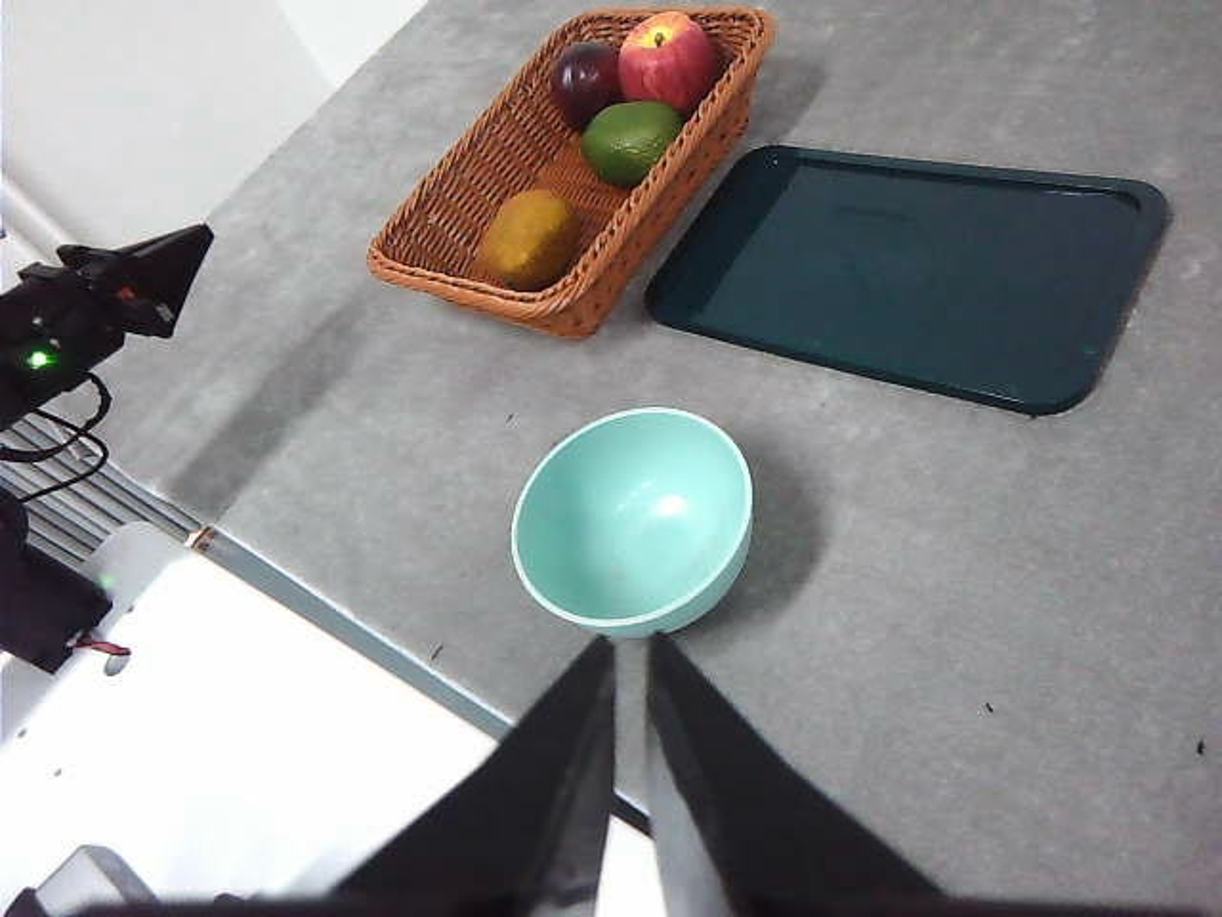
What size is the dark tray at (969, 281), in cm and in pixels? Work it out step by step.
Physical size ≈ 26.5 cm
Opposite edges: (704, 210), (1125, 307)
Size in pixels = √((1125 - 704)² + (307 - 210)²) = 432 px
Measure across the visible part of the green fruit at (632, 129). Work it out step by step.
Physical size ≈ 6.0 cm
Opposite edges: (598, 172), (656, 101)
Size in pixels = √((656 - 598)² + (172 - 101)²) = 92 px
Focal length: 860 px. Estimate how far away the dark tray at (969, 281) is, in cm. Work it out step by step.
Distance from the camera = focal length × physical size / size in pixels = 860 × 26.5 / 432 = 52.8 cm
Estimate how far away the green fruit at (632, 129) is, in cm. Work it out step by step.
Distance from the camera = focal length × physical size / size in pixels = 860 × 6.0 / 92 = 56.1 cm
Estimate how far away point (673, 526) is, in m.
0.458
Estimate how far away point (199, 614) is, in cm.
54.0
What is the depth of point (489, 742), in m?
0.429
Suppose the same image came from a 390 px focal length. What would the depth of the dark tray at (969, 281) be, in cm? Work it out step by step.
Distance from the camera = focal length × physical size / size in pixels = 390 × 26.5 / 432 = 23.9 cm
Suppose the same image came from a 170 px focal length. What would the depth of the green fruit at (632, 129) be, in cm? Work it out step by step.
Distance from the camera = focal length × physical size / size in pixels = 170 × 6.0 / 92 = 11.1 cm
